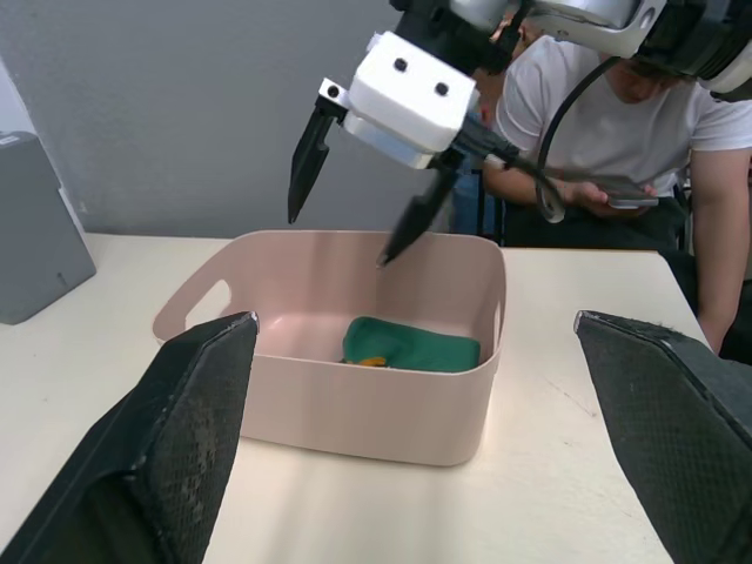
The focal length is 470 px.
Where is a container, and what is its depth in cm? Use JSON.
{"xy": [307, 281], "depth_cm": 44.8}
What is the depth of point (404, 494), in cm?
30.2
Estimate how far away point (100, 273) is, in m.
0.634
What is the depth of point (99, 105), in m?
0.630
